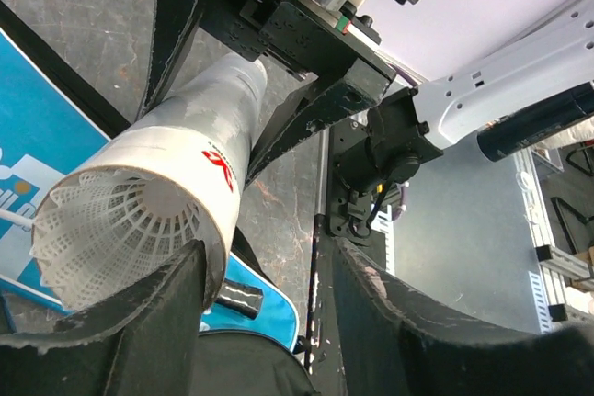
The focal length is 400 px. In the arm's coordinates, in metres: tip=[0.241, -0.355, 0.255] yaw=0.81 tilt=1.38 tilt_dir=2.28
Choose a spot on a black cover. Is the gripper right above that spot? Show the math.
Black cover: pixel (251, 379)
Spot straight below the gripper: (140, 332)
Offset right in the image ≈ 0.094 m
Offset up in the image ≈ -0.035 m
Image right, in the arm's axes = (cos(yaw), sin(yaw)) = (cos(0.81), sin(0.81)) = (0.689, 0.724)
Image up, in the arm's axes = (-sin(yaw), cos(yaw)) = (-0.724, 0.689)
Move = offset right × image right + offset up × image up = 0.094 × (0.689, 0.724) + (-0.035) × (-0.724, 0.689) = (0.090, 0.044) m
New position = tip + move = (0.241, -0.355) + (0.090, 0.044) = (0.331, -0.311) m
Distance to move = √(0.090² + 0.044²) = 0.100 m
Lined up (within 0.02 m)? 0.100 ≥ 0.02, so no
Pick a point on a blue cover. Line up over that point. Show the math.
Blue cover: pixel (10, 136)
Spot straight below the gripper: (140, 332)
Offset right in the image ≈ -0.133 m
Offset up in the image ≈ 0.151 m
Image right, in the arm's axes = (cos(yaw), sin(yaw)) = (cos(0.81), sin(0.81)) = (0.689, 0.724)
Image up, in the arm's axes = (-sin(yaw), cos(yaw)) = (-0.724, 0.689)
Move = offset right × image right + offset up × image up = -0.133 × (0.689, 0.724) + 0.151 × (-0.724, 0.689) = (-0.201, 0.008) m
New position = tip + move = (0.241, -0.355) + (-0.201, 0.008) = (0.040, -0.347) m
Distance to move = √((-0.201)² + 0.008²) = 0.201 m
Already lined up (within 0.02 m)? 0.201 ≥ 0.02, so no
